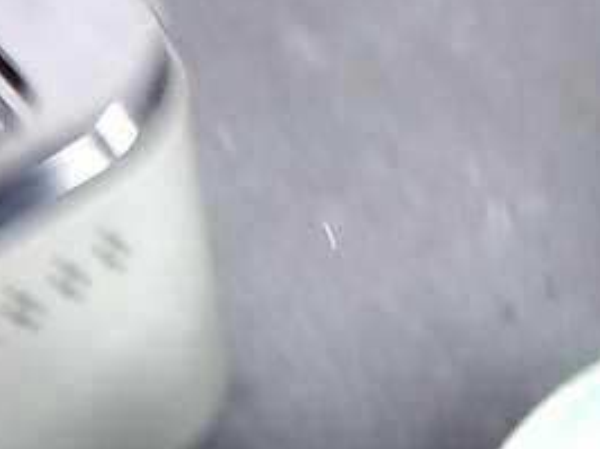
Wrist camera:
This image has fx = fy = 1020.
Seen from the camera, the surface at [385, 420] lies at a depth of 40.3 cm.
Between the surface at [248, 124] and the surface at [14, 209], the greater distance from the camera belongs to the surface at [248, 124].
Looking through the camera, the surface at [77, 411] is about 31.5 cm away.
The range from the camera to the surface at [79, 84] is 27.0 cm.
In camera coordinates, the surface at [457, 144] has a depth of 50.6 cm.
In camera coordinates, the surface at [30, 122] has a depth of 26.3 cm.
